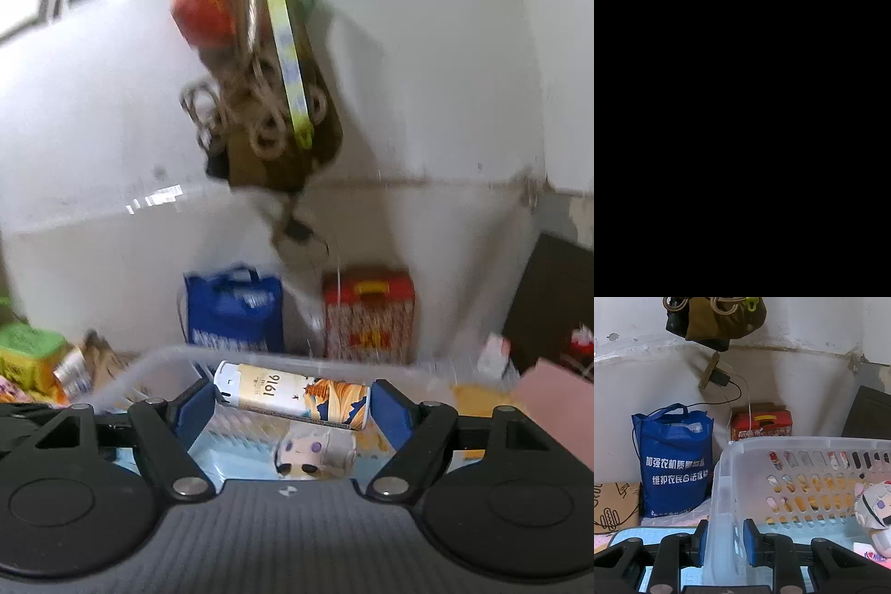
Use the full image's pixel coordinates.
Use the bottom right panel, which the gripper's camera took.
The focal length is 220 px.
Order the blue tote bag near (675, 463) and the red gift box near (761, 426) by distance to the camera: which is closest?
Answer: the blue tote bag
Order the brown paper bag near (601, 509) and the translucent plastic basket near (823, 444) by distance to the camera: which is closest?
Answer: the translucent plastic basket
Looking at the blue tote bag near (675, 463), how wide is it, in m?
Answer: 0.246 m
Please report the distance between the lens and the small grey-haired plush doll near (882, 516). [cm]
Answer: 18.3 cm
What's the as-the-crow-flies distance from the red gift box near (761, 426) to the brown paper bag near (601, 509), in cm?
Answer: 70.0 cm
